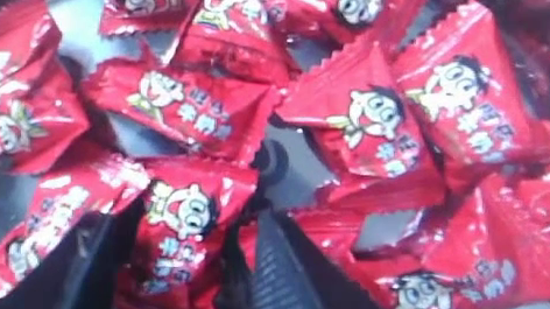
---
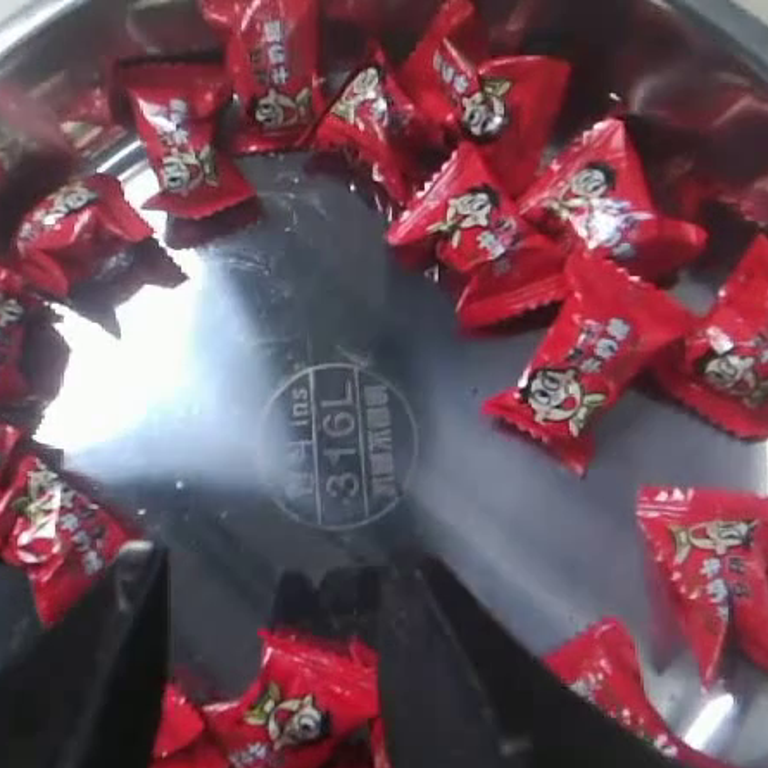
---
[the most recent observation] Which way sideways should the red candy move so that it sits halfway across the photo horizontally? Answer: Left.
